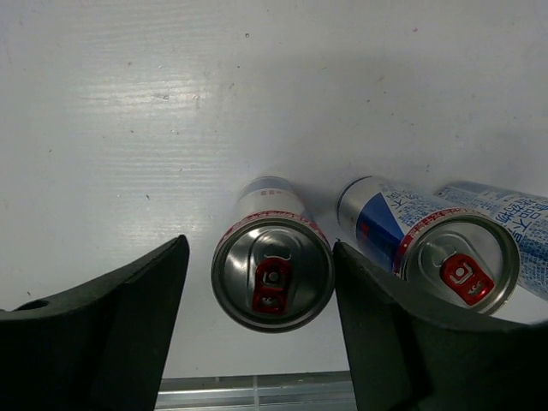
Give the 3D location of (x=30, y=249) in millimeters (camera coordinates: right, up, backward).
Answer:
(-196, -34, -268)

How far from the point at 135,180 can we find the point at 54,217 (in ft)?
0.238

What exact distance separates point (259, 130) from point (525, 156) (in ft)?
0.700

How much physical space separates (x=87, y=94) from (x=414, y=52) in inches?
9.62

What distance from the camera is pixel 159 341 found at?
0.115 m

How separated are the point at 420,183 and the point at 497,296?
13.8 cm

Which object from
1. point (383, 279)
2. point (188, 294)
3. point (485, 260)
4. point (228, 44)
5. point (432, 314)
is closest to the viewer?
point (432, 314)

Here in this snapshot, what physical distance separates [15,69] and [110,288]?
0.791 feet

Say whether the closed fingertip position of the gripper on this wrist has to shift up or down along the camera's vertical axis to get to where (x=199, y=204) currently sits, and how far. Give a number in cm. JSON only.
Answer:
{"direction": "up", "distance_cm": 2.0}

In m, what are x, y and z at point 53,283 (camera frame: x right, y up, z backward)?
(-0.181, -0.063, -0.274)

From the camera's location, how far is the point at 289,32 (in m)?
0.241

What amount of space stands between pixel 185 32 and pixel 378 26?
0.458ft

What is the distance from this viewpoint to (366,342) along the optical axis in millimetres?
92

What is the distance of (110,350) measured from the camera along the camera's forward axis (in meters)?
0.081

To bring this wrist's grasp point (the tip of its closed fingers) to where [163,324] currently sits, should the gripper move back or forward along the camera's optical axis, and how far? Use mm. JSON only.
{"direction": "back", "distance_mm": 31}

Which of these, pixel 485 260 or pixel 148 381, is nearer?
pixel 148 381

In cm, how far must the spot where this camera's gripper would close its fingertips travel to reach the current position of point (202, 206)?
12.7

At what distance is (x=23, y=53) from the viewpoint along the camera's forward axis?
0.238 metres

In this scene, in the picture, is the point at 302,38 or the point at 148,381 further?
the point at 302,38

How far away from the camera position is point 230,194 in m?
0.264

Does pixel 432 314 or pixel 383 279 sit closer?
pixel 432 314

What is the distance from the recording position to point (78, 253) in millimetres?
270

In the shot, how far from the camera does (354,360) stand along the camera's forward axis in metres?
0.106

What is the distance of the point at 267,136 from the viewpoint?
0.839 ft

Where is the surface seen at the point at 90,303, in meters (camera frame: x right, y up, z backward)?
(-0.042, -0.022, -0.077)

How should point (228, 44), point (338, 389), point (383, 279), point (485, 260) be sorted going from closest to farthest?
point (383, 279)
point (485, 260)
point (228, 44)
point (338, 389)

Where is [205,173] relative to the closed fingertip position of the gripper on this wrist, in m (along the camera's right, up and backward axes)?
(-0.046, 0.044, -0.111)
